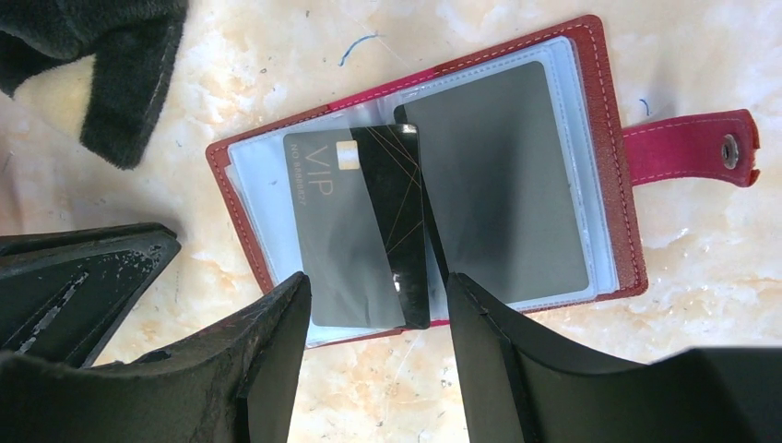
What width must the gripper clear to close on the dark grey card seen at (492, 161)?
5.0 cm
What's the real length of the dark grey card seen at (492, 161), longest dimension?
8.6 cm
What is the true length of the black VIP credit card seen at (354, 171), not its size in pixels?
8.5 cm
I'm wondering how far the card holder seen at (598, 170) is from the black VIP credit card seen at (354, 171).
8.9 cm
